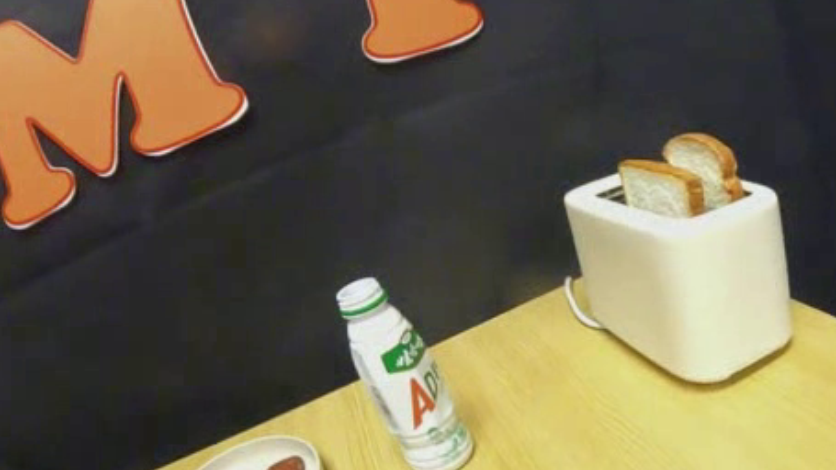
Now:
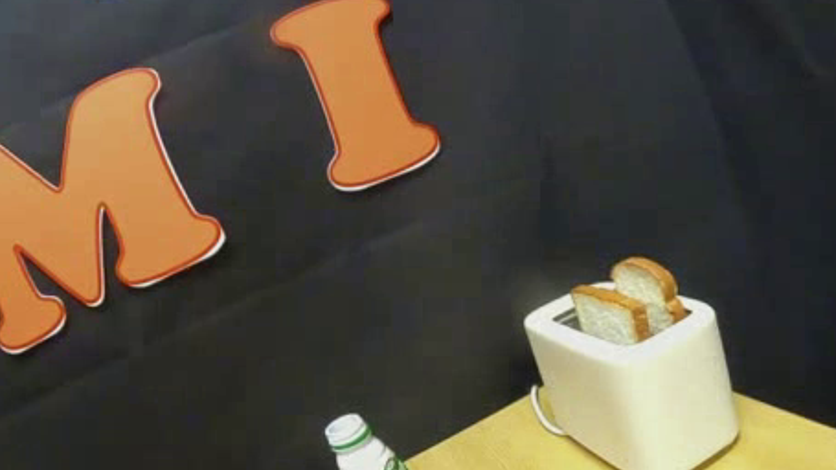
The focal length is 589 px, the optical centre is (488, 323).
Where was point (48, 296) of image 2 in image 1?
[59, 168]
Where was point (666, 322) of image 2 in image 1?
[722, 200]
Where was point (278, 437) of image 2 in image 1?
[291, 320]
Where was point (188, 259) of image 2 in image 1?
[207, 126]
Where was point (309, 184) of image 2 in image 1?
[341, 55]
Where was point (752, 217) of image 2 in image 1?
[809, 128]
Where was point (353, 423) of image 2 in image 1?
[368, 287]
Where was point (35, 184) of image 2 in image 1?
[53, 57]
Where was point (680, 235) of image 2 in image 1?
[736, 133]
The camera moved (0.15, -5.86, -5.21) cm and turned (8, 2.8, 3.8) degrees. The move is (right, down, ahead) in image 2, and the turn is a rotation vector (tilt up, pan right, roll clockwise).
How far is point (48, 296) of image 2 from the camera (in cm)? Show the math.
Same point in image 1: (59, 168)
Lens distortion: too large to triangulate
Depth ≈ 62.2 cm
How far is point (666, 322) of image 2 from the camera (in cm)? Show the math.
Same point in image 1: (722, 200)
Lens distortion: too large to triangulate
Depth ≈ 50.2 cm
